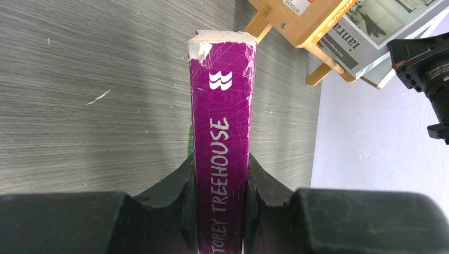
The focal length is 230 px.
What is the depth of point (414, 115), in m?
0.61
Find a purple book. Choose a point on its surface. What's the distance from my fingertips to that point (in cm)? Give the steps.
Where the fingertips would meet: at (220, 156), depth ≈ 14.9 cm
Purple book: at (222, 50), depth ≈ 7.5 cm
Ahead = object depth - fingertip depth = 7.5 - 14.9 = -7.4 cm
Right of the fingertips ≈ 0.2 cm
Down from the fingertips ≈ -4.4 cm
Straight-line distance = √(ahead² + right² + down²) = √((-7.4)² + 0.2² + (-4.4)²) = 8.6 cm
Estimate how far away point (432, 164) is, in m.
0.59
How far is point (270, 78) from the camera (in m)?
0.46
